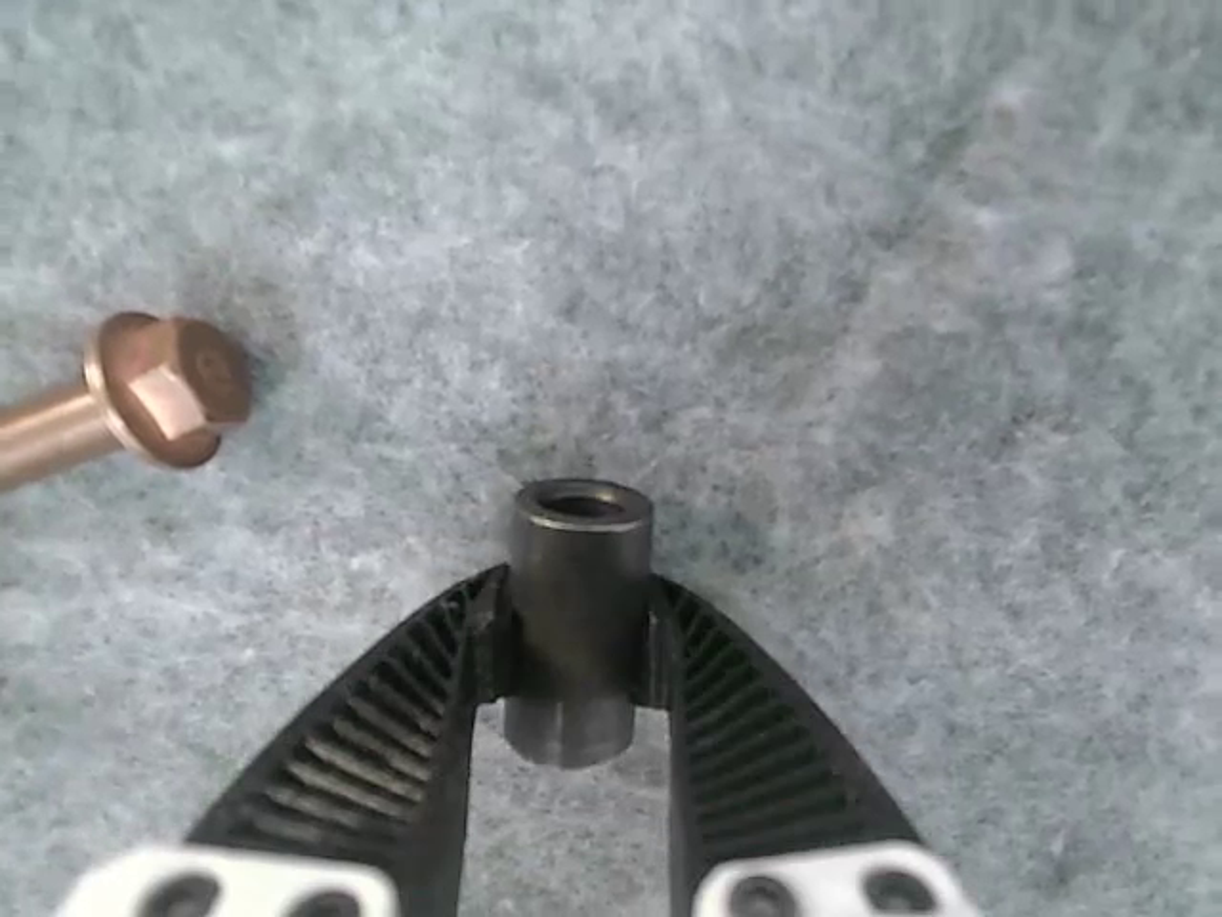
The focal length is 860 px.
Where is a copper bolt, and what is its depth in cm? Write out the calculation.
Location: (159, 392)
Edge pixels: (110, 318), (126, 449)
Span in pixels = √((126 − 110)² + (449 − 318)²) = 132 px
True span ≈ 1.6 cm
Depth = focal length × true span / span in pixels = 860 × 1.6 / 132 = 10.4 cm
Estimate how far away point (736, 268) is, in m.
0.112
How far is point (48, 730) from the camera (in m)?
0.131
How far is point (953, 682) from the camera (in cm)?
12.9
